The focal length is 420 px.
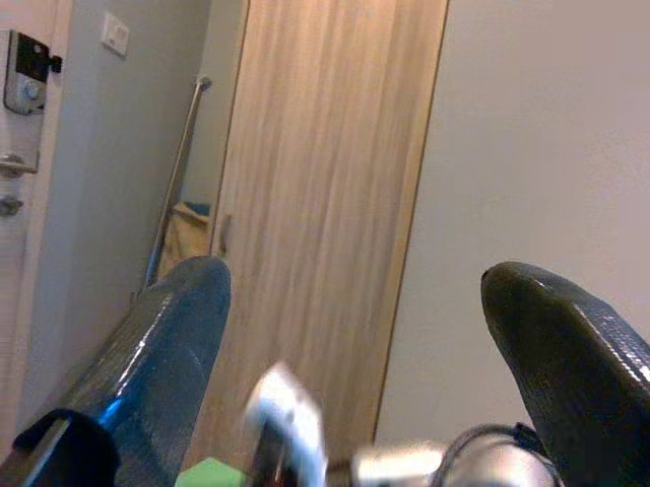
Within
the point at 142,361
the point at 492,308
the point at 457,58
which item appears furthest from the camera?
the point at 457,58

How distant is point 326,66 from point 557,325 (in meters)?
1.060

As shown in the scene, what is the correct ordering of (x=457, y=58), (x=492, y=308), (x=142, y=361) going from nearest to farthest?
1. (x=142, y=361)
2. (x=492, y=308)
3. (x=457, y=58)

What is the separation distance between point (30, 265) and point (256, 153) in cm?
64.3

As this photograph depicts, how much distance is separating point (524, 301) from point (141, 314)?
0.241 feet

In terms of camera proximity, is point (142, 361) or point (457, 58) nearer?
point (142, 361)

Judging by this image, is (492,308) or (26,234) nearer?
(492,308)

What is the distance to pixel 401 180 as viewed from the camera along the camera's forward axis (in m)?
0.946

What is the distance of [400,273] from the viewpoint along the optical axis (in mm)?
917

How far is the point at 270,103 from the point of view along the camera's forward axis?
3.529 feet

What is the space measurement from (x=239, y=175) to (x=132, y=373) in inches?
42.26

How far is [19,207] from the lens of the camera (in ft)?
3.306

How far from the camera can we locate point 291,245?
1.025 meters

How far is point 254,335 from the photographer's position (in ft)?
3.228

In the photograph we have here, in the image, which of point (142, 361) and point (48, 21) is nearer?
point (142, 361)

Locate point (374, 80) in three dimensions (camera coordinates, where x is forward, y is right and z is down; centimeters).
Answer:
(98.4, 10.9, -39.3)

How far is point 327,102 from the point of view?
40.22 inches

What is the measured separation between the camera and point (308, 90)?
1.042m

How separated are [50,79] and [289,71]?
0.590m

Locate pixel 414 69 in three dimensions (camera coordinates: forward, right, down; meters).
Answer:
(0.949, 0.198, -0.405)

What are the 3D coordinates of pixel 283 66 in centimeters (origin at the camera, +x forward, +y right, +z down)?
(107.1, -11.5, -46.4)

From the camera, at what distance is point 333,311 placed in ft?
3.184
